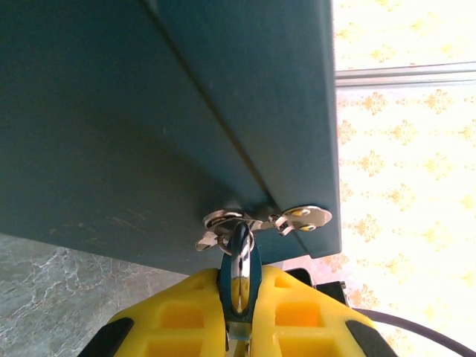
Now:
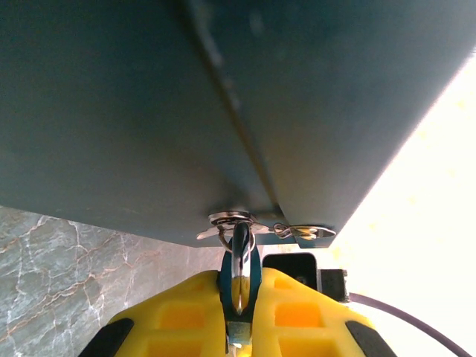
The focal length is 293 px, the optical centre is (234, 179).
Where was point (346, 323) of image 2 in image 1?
on the gripper
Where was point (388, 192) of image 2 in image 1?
[402, 229]
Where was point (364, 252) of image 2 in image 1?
[385, 295]
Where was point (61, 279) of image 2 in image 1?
out of view
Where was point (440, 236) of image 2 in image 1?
[466, 273]
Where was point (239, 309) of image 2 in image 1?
moved
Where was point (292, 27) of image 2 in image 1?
out of view
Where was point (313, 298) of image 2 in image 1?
on the gripper
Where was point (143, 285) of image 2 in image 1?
out of view
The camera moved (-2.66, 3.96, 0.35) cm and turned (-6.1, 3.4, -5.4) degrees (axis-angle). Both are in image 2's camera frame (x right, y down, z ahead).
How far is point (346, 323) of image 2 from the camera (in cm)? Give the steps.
Same point in image 1: it moves with the camera, so can't triangulate
Depth ≈ 6.2 cm
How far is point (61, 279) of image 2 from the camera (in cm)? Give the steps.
Same point in image 1: out of view, so can't triangulate
Depth ≈ 12.6 cm
